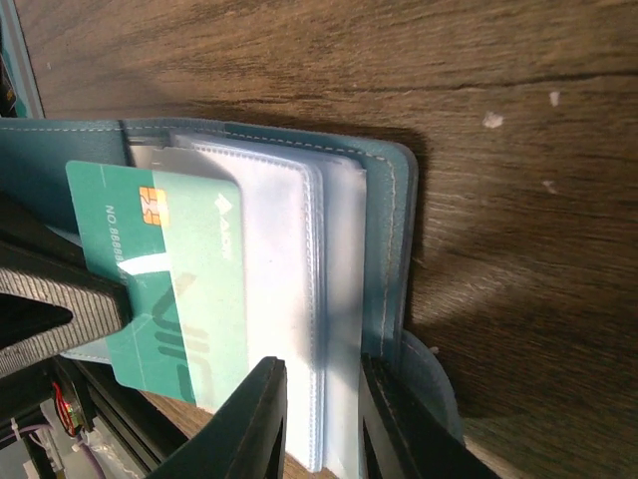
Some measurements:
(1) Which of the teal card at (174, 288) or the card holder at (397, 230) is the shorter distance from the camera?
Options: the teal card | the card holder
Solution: the card holder
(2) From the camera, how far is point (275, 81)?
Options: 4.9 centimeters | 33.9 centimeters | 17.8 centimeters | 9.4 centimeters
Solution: 9.4 centimeters
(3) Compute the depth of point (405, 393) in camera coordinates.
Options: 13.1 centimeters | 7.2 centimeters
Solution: 7.2 centimeters
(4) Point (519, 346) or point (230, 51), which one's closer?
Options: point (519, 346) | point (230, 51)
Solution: point (519, 346)
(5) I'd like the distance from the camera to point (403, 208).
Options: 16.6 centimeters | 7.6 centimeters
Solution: 7.6 centimeters
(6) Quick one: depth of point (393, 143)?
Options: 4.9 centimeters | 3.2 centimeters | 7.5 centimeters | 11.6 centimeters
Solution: 7.5 centimeters
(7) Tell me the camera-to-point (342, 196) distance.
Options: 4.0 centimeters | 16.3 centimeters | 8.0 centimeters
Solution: 8.0 centimeters
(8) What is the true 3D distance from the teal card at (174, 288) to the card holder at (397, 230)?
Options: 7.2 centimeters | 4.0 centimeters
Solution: 7.2 centimeters
